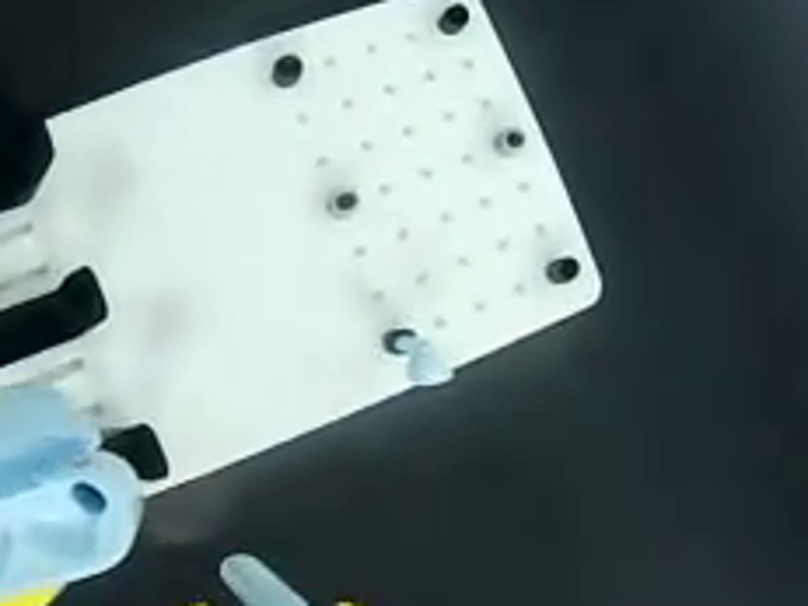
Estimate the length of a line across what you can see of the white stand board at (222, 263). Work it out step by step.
Physical size ≈ 15.8 cm
Opposite edges: (150, 81), (293, 439)
Size in pixels = √((293 − 150)² + (439 − 81)²) = 386 px
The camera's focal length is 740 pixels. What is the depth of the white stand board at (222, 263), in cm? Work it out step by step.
Distance = focal length × physical size ÷ size in pixels = 740 × 15.8 ÷ 386 = 30.3 cm
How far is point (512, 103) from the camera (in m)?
0.307
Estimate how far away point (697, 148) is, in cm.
32.5
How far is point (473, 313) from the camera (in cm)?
30.5
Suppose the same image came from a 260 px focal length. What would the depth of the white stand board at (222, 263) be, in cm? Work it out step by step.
Distance = focal length × physical size ÷ size in pixels = 260 × 15.8 ÷ 386 = 10.6 cm
